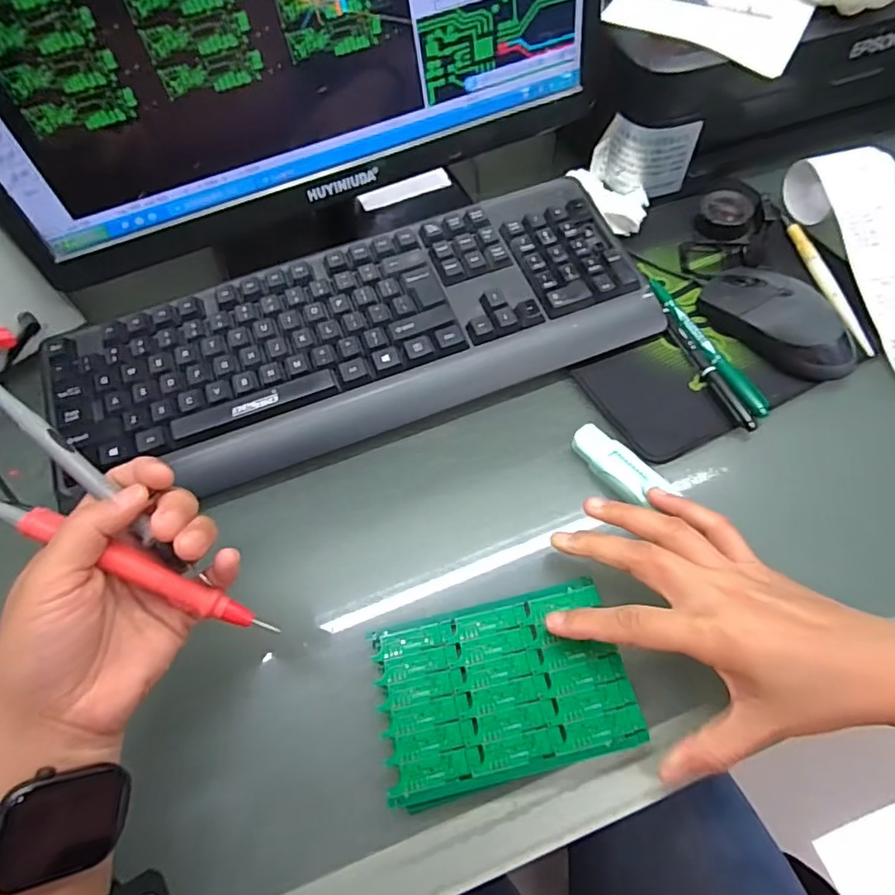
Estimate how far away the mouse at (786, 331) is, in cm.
40.1
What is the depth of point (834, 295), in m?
0.432
